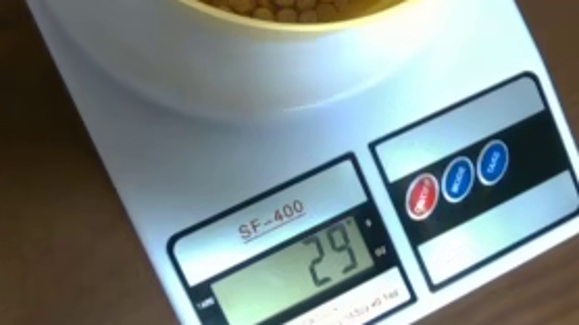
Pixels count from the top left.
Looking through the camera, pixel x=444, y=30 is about 24 cm away.
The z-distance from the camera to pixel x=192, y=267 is 21 cm.
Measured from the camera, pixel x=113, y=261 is 23 cm away.
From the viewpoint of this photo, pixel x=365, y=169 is 23 cm away.
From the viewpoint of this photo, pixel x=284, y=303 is 22 cm away.
